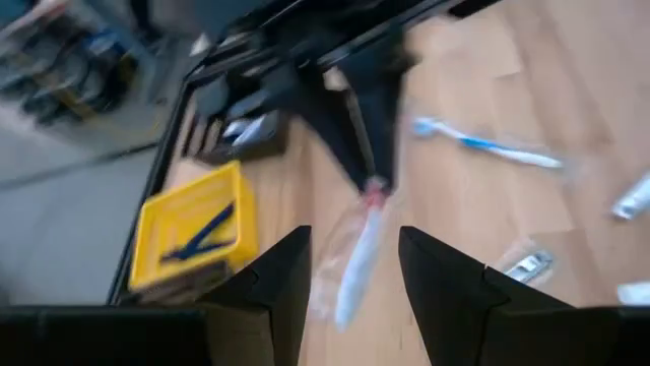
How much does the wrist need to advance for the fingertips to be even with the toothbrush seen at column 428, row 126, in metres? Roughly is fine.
0.27
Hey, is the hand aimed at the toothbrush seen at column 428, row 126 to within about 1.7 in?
no
